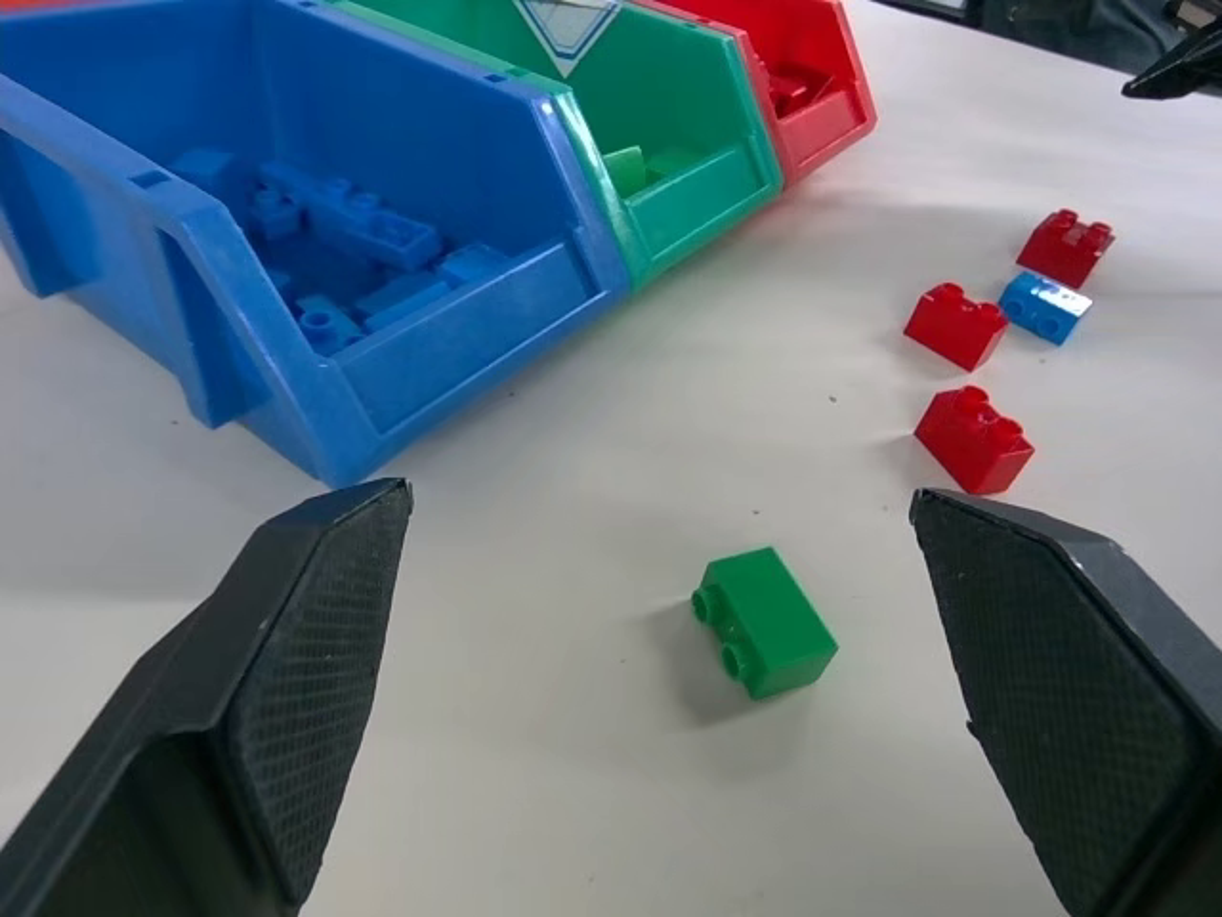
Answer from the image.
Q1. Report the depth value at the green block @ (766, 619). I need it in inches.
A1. About 6.7in.

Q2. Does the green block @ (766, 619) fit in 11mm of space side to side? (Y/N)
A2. N.

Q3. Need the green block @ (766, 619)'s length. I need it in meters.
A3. About 0.034m.

